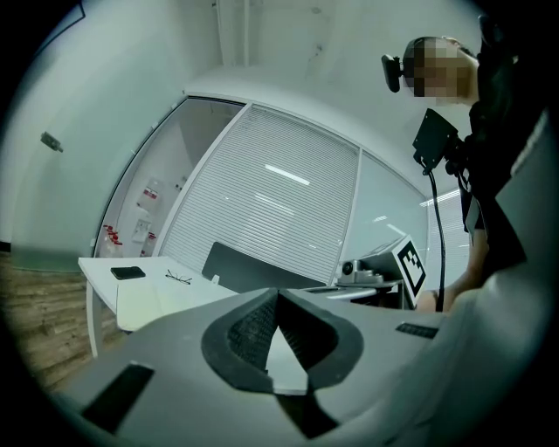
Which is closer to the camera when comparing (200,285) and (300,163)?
(200,285)

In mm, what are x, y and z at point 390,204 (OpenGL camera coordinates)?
(1140, 179, -1081)

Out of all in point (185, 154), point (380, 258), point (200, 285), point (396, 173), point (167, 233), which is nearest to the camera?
point (380, 258)

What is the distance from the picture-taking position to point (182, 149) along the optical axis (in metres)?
1.75

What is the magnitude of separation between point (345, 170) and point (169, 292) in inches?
57.39

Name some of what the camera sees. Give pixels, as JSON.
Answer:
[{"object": "notebook", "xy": [152, 300]}]

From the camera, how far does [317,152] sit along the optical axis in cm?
107.1

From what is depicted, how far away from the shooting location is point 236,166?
3.116 ft

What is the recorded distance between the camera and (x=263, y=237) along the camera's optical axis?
87.3cm

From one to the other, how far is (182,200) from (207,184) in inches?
8.41

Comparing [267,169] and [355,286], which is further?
[267,169]

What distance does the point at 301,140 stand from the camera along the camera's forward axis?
1079 millimetres

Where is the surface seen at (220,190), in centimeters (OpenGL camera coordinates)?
(-41.4, 23.1, -89.9)

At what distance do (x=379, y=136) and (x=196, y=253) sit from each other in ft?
7.33

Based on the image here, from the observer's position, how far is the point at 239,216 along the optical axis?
881 millimetres

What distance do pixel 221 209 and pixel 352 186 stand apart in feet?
3.57

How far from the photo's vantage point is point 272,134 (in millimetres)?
1054

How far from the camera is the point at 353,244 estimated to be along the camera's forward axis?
942 mm
